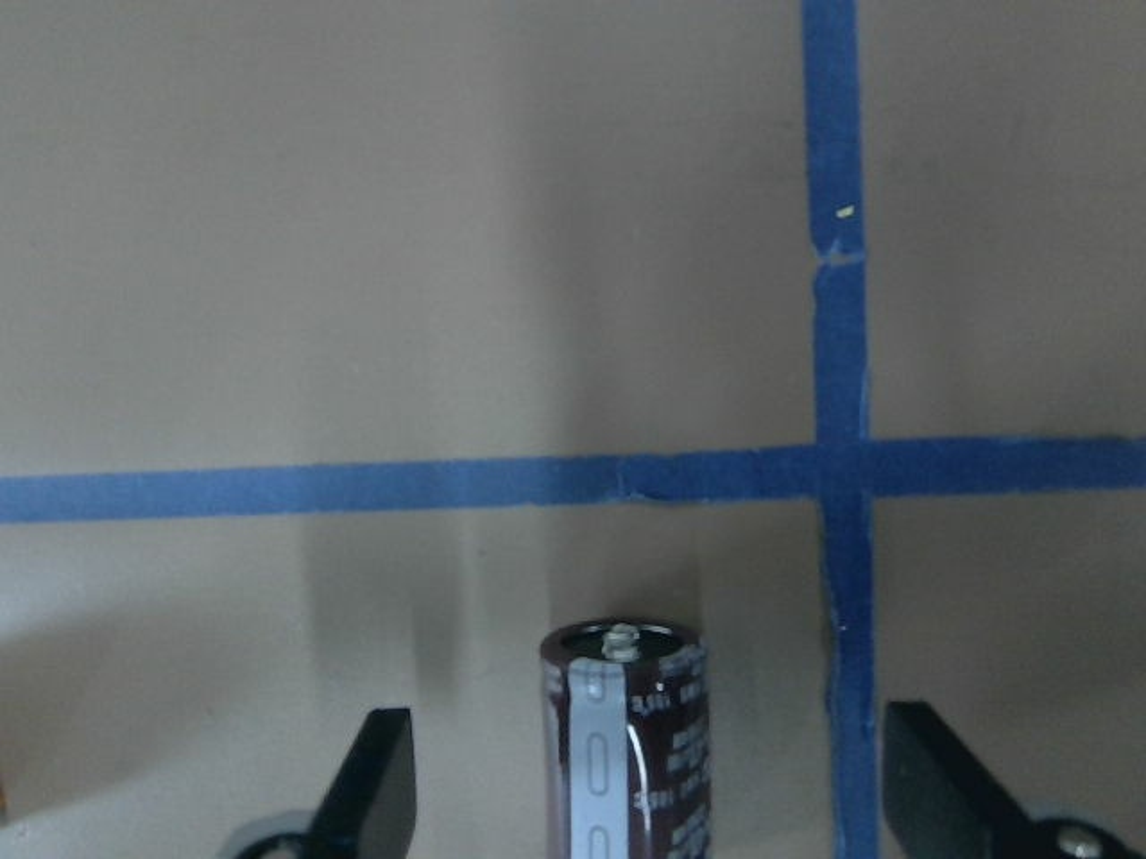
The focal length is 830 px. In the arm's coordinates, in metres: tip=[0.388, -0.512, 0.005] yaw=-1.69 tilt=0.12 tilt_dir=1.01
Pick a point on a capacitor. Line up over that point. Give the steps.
Capacitor: at (624, 741)
Where the gripper would land: (642, 729)
Error right in the image ~ -0.001 m
Error up in the image ~ 0.009 m
Image right, in the arm's axes = (cos(yaw), sin(yaw)) = (cos(-1.69), sin(-1.69)) = (-0.119, -0.993)
Image up, in the arm's axes = (-sin(yaw), cos(yaw)) = (0.993, -0.119)
Move = error right * image right + error up * image up = -0.001 * (-0.119, -0.993) + 0.009 * (0.993, -0.119) = (0.009, 0.000) m
New position = tip + move = (0.388, -0.512) + (0.009, 0.000) = (0.397, -0.512) m
Length of the move = sqrt(0.009**2 + 0.000**2) = 0.009 m
Lined up already (within 0.02 m)? 0.009 < 0.02, so yes
